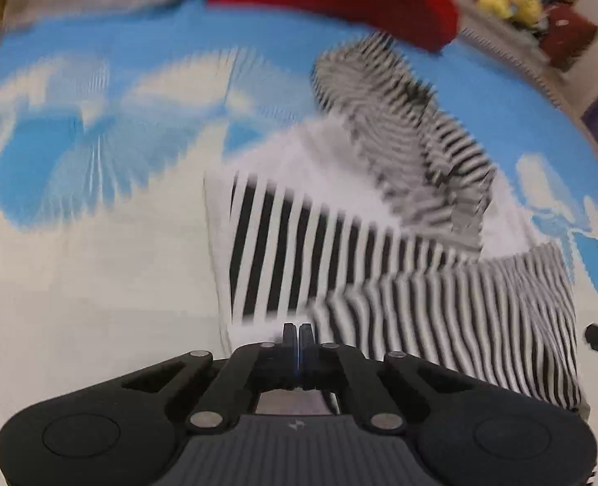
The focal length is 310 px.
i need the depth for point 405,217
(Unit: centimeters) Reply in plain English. Point 405,217 sits about 28.9 cm away.
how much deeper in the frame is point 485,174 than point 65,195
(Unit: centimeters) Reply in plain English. About 13.1 cm.
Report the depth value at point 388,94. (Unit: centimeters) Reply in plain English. I'd say 37.9 cm.
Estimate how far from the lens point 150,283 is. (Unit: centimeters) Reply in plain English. It's roughly 20.7 cm from the lens.
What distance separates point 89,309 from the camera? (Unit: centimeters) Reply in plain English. Estimated at 18.4 cm.
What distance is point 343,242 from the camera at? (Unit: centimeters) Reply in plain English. 25.9 cm.
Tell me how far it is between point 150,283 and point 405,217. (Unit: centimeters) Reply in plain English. Somewhere around 23.5 cm.
